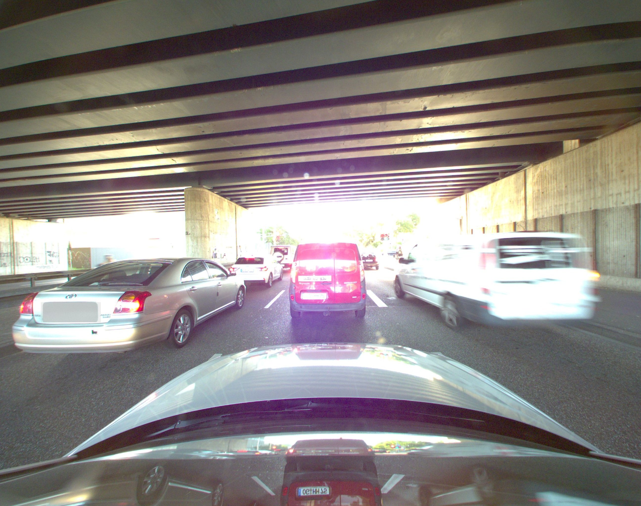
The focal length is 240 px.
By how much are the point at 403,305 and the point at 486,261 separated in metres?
3.29

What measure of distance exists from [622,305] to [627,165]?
4258 millimetres

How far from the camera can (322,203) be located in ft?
62.4

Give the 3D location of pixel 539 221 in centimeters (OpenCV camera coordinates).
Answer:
(857, -117, 958)

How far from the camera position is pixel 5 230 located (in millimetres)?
19429

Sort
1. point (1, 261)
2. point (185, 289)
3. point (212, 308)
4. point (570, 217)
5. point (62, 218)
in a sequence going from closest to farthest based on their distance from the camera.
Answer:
point (185, 289), point (212, 308), point (570, 217), point (1, 261), point (62, 218)

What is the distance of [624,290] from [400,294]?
5.98m

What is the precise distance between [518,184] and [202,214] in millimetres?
15129

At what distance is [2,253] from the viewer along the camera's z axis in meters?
19.2

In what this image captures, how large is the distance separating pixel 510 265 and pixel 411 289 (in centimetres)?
334

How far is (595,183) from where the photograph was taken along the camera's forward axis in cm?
757

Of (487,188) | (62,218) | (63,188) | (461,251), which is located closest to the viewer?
(461,251)

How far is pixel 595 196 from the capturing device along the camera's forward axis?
755cm

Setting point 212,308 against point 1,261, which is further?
point 1,261

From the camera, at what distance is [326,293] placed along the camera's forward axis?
5.15 meters

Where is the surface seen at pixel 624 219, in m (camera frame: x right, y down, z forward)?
(8.53, -0.92, 6.84)

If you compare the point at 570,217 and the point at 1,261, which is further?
the point at 1,261

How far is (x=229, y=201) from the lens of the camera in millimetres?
15772

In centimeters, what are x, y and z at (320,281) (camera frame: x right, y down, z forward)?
(-10, 64, 519)

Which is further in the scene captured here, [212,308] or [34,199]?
[34,199]

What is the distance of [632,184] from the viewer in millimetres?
6628

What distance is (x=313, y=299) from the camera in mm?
5162

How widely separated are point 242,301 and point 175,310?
3043 millimetres
